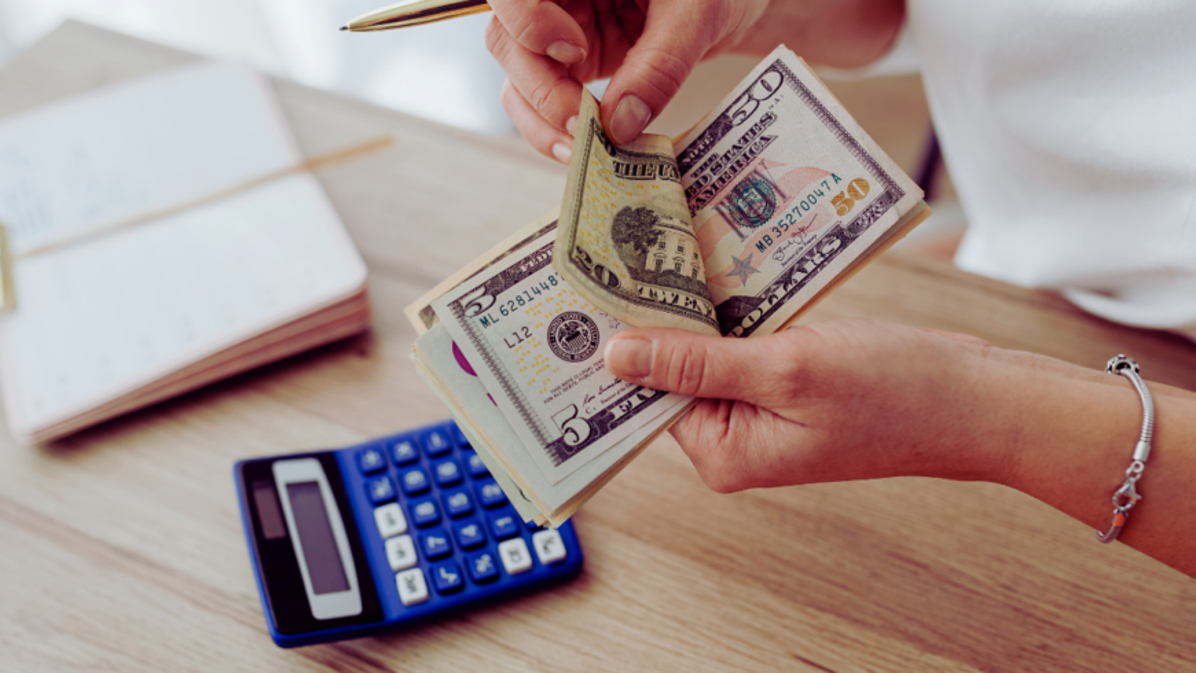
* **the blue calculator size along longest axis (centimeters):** 12
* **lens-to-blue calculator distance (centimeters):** 32
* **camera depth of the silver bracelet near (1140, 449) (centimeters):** 29
